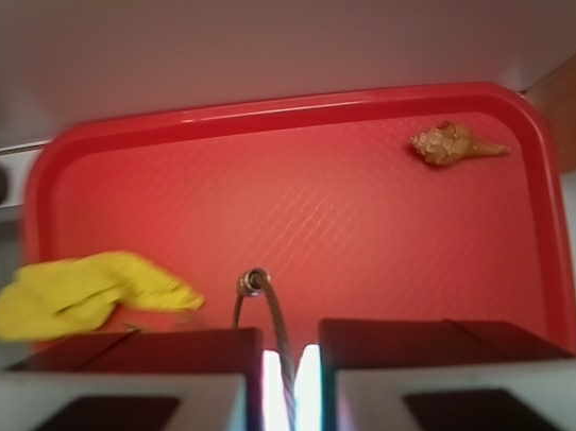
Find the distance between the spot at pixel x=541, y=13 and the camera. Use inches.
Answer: About 7.5 inches.
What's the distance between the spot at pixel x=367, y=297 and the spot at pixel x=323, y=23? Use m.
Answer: About 0.184 meters.
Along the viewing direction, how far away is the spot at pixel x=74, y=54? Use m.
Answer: About 0.189 meters.
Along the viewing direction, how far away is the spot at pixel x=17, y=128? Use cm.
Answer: About 25.4 centimeters.
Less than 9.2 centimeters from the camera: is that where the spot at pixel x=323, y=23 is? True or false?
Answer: False.
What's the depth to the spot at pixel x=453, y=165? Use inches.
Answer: About 10.7 inches.
